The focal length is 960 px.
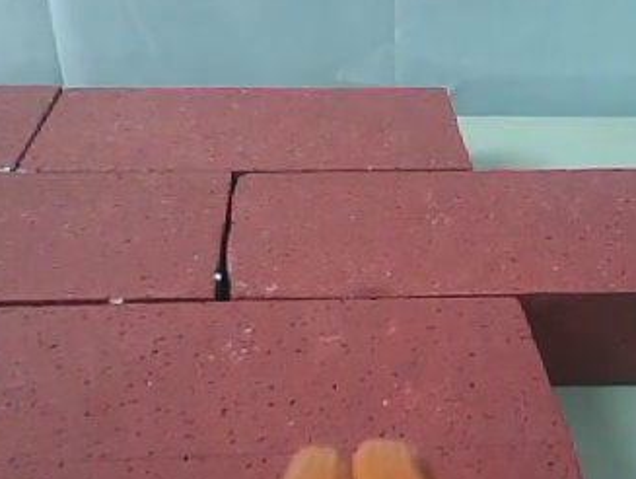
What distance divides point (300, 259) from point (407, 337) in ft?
0.240

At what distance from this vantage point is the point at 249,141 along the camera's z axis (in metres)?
0.531

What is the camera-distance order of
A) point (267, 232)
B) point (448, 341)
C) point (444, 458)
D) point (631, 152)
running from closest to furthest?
point (444, 458) < point (448, 341) < point (267, 232) < point (631, 152)

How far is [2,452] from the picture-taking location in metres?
0.322

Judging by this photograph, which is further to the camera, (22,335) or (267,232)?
(267,232)

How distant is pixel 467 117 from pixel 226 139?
0.228m

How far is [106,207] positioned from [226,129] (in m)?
0.106

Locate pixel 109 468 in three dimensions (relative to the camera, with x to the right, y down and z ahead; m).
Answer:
(-0.068, 0.074, 0.314)

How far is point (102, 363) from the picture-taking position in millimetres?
362

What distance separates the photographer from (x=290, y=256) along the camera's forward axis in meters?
0.426

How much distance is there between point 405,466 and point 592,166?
1.791 feet

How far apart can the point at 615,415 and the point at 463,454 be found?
12.1cm

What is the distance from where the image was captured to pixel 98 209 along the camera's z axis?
463 mm

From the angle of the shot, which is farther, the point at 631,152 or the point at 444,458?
the point at 631,152

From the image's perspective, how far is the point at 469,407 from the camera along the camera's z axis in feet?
1.106

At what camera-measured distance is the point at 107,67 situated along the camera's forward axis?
27.49 inches

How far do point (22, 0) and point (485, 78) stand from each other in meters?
0.327

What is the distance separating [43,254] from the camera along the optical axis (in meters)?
0.428

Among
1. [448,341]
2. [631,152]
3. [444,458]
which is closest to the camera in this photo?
[444,458]

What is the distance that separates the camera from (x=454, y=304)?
393 mm

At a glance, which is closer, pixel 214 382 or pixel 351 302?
pixel 214 382

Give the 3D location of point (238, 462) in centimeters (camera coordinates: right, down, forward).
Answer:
(-2.6, 7.3, 31.6)

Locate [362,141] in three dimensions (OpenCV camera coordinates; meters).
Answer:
(0.025, -0.054, 0.531)
